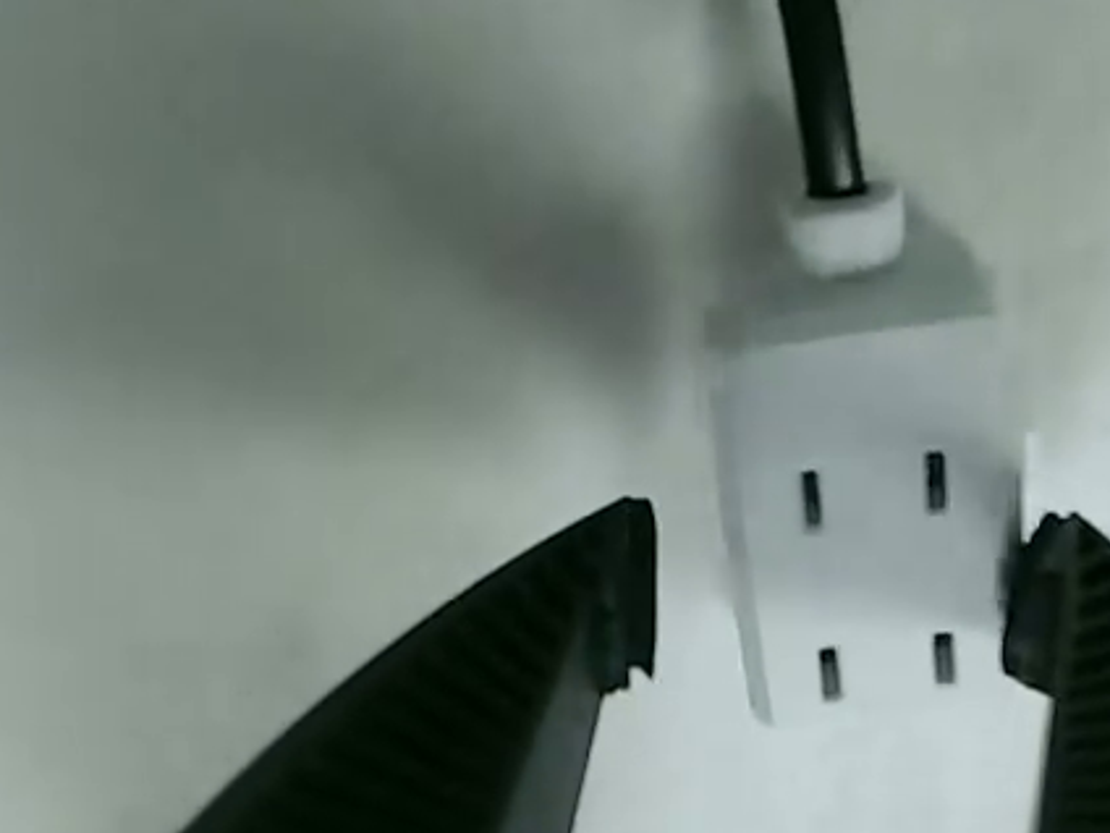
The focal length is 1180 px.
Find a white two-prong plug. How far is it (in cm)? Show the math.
Location: (870, 436)
Opposite edges: (718, 471), (1019, 428)
Size in the image = sqrt((1019 - 718)^2 + (471 - 428)^2) = 304 px
Physical size ≈ 3.0 cm
Depth = focal length * physical size / size in the image = 1180 * 3.0 / 304 = 11.6 cm
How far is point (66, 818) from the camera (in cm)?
15.9
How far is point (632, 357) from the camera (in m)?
0.129
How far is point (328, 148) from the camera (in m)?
0.120
